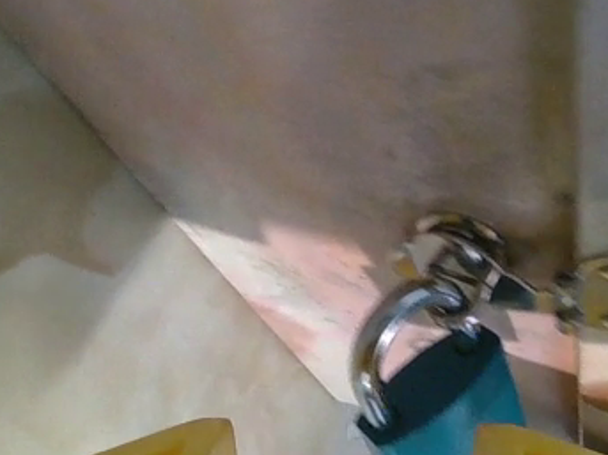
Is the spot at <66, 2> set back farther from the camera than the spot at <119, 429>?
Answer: Nope
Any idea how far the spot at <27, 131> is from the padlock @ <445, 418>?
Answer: 6.9 centimetres
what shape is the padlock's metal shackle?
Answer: it's a curved u shape.
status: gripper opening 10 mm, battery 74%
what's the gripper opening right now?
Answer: the gripper opening is 10 mm.
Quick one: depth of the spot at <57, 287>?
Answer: 10.5 centimetres
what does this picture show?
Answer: a teal and black padlock with a silver shackle hangs from metal hardware on a flat panel, with yellowish gripper tips at the bottom edge.
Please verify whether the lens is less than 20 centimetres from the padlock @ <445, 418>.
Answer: Yep
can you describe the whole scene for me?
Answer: a padlock with a teal body and a shiny shackle is hooked on metal hardware attached to a brownish-pink panel. a pale surface fills the left side, with patches of light and shadow across the scene. two yellowish gripper tips poke in along the bottom.
